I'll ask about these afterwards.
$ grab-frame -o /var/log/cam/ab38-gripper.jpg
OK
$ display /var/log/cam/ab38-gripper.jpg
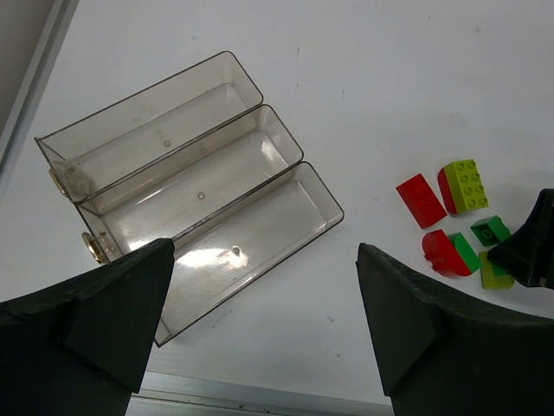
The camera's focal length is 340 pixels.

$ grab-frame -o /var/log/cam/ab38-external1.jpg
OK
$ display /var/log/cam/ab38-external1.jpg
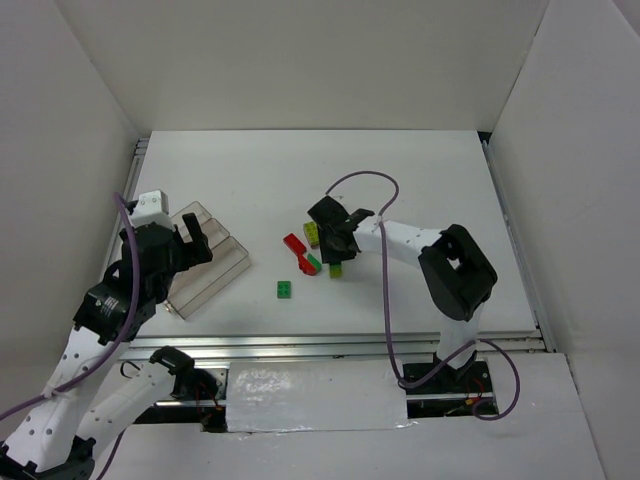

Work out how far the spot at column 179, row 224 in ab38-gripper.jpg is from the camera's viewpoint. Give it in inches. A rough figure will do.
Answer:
About 16 in.
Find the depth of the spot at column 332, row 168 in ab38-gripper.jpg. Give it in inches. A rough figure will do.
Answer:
About 17 in.
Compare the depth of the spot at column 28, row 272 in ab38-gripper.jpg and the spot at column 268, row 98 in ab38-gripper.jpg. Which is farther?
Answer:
The spot at column 268, row 98 in ab38-gripper.jpg.
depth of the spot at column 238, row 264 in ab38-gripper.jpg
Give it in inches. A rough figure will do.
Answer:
About 16 in.
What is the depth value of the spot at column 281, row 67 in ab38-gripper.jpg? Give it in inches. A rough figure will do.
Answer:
About 18 in.
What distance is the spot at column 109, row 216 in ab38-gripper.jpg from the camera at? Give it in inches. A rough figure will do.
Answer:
About 15 in.
